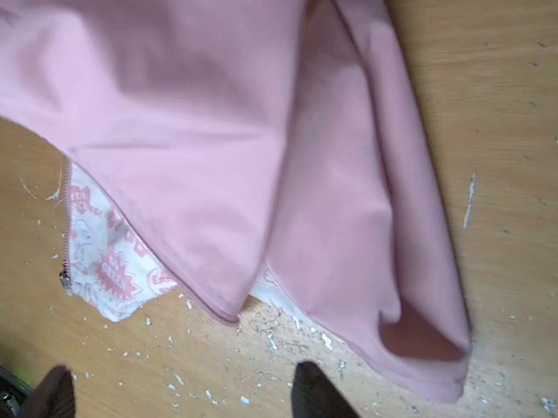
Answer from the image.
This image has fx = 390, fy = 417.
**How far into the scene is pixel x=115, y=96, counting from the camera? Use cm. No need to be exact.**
15

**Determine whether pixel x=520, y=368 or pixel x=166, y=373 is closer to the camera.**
pixel x=520, y=368

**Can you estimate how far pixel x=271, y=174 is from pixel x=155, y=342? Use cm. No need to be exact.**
27

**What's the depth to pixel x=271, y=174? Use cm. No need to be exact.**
19

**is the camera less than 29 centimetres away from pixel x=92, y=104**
yes

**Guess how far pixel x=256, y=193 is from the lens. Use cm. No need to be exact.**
19

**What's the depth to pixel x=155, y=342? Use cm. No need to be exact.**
39

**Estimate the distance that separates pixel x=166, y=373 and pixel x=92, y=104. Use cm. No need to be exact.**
31

